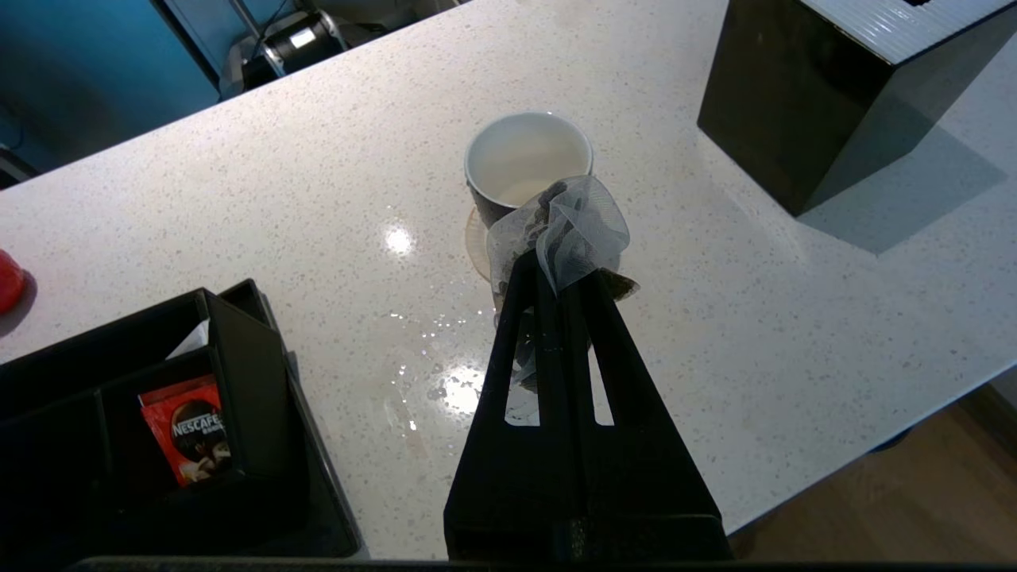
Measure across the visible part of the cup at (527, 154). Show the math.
True size ≈ 9.0 cm
Endpoints: (469, 185), (578, 127)
Apparent size = sqrt((578 - 469)^2 + (185 - 127)^2) = 123 px
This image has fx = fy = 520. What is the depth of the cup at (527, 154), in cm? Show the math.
Depth = focal length * true size / apparent size = 520 * 9.0 / 123 = 38.0 cm
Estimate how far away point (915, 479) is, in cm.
111.0
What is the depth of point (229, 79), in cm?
146.1
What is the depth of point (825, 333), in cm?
38.5
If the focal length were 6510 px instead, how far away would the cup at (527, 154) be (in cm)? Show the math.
Depth = focal length * true size / apparent size = 6510 * 9.0 / 123 = 476.3 cm
